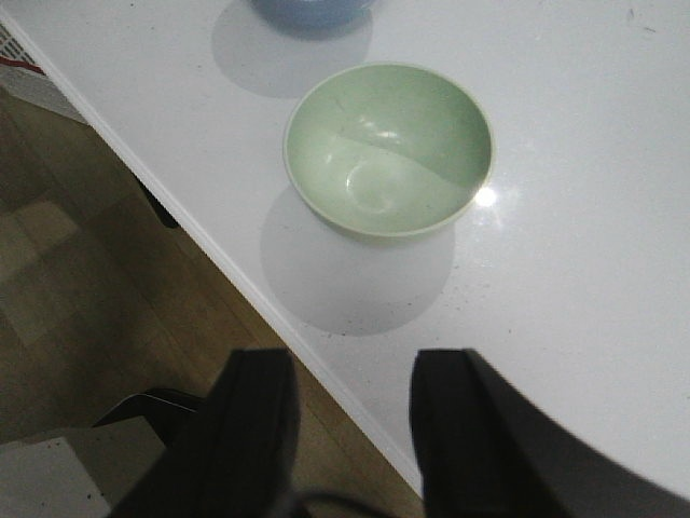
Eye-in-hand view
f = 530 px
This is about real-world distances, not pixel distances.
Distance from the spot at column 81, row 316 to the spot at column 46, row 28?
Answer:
84.8 centimeters
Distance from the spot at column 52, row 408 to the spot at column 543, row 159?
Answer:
109.0 centimeters
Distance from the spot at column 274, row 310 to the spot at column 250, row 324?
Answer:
82.0 centimeters
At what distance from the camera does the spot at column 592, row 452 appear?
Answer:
7.6 centimeters
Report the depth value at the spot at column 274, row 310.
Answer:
35.7 centimeters
